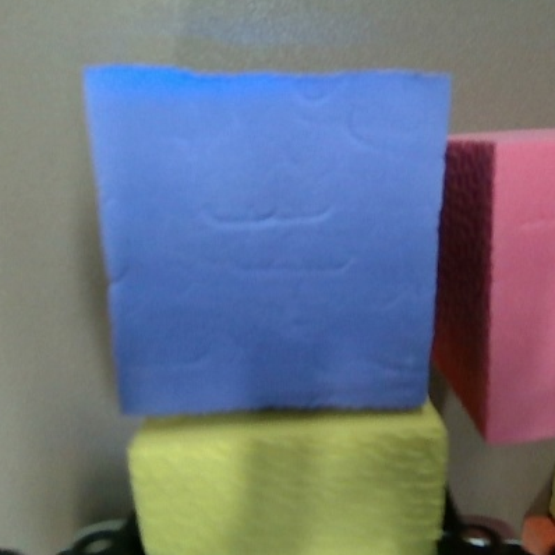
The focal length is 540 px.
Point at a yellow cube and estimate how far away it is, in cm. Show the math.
Position in the image: (290, 502)
Edge pixels: (139, 524), (444, 506)
Span in the image = √((444 - 139)² + (524 - 506)²) = 306 px
Real span ≈ 5.8 cm
Distance from the camera = focal length · real span / span in the image = 540 · 5.8 / 306 = 10.2 cm
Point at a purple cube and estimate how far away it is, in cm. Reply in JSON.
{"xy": [265, 239], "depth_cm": 9.2}
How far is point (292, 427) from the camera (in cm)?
9.9
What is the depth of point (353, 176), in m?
0.090
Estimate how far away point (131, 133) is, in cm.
8.6
